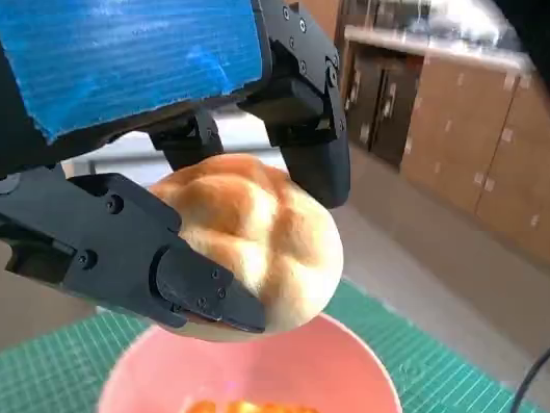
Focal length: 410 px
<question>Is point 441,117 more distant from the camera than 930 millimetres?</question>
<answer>yes</answer>
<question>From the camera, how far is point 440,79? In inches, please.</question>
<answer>91.2 inches</answer>
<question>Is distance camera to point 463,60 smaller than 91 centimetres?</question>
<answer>no</answer>
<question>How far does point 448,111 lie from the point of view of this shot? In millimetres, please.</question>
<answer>2281 millimetres</answer>
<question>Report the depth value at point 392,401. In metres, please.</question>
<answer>0.287 metres</answer>
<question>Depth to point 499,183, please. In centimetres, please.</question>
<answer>203.5 centimetres</answer>
